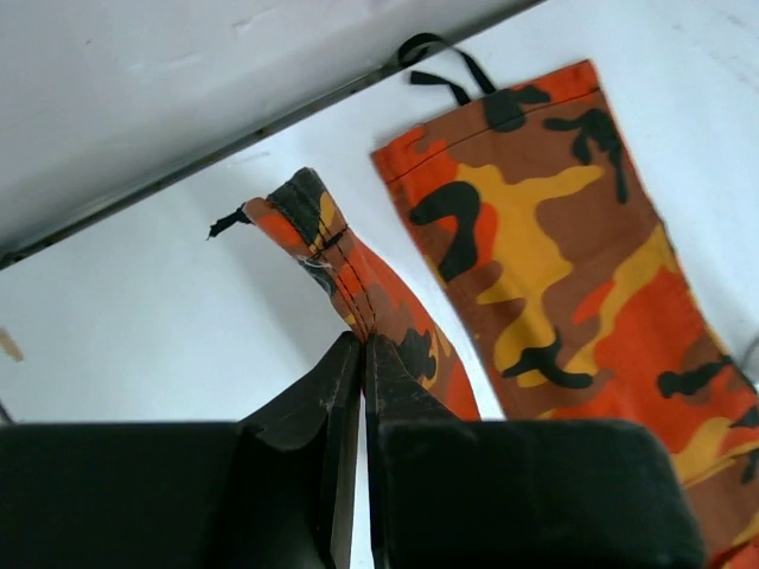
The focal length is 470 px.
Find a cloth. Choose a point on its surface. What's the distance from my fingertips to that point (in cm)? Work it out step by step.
Where the fingertips would meet: pixel (364, 341), depth ≈ 14.9 cm
Cloth: pixel (520, 200), depth ≈ 35.1 cm
Forward = object depth − fingertip depth = 35.1 − 14.9 = 20.2 cm
Right of the fingertips ≈ 11.0 cm
Down from the fingertips ≈ -8.5 cm
Distance = √(forward² + right² + down²) = √(20.2² + 11.0² + (-8.5)²) = 24.5 cm
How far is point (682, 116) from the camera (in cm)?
36.2
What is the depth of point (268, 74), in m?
0.290
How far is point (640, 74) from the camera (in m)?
0.355
